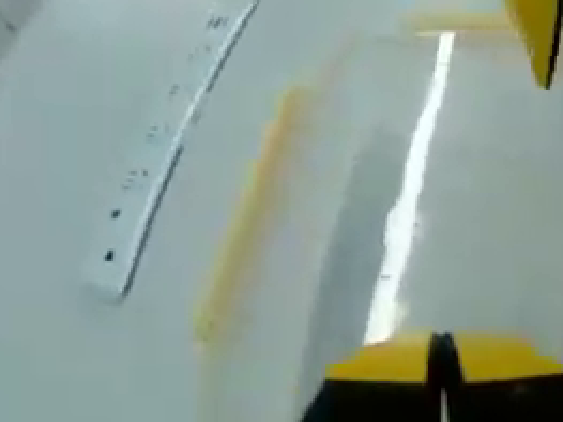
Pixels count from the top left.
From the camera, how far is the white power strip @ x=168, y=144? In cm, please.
35.4
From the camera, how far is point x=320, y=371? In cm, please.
22.3
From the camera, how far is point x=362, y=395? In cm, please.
8.3
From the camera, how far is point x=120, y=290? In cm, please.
30.8
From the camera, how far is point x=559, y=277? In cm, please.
18.5
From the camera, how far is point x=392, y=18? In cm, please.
31.3
